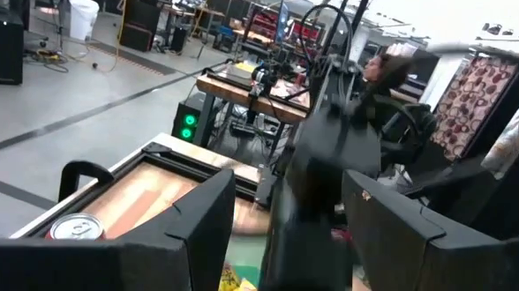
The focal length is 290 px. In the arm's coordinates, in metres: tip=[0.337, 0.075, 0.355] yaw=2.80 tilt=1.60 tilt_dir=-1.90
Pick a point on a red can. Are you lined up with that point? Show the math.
Red can: pixel (78, 226)
Where the gripper would land if lowered vertically: below the image
Error right in the image ≈ -0.182 m
Error up in the image ≈ 0.199 m
Image right, in the arm's axes = (cos(yaw), sin(yaw)) = (cos(2.80), sin(2.80)) = (-0.942, 0.335)
Image up, in the arm's axes = (-sin(yaw), cos(yaw)) = (-0.335, -0.942)
Move = error right × image right + error up × image up = -0.182 × (-0.942, 0.335) + 0.199 × (-0.335, -0.942) = (0.105, -0.248) m
Target = tip + move = (0.337, 0.075) + (0.105, -0.248) = (0.442, -0.173) m
Length of the move = √(0.105² + (-0.248)²) = 0.269 m
Lined up (within 0.02 m)? 0.269 ≥ 0.02, so no
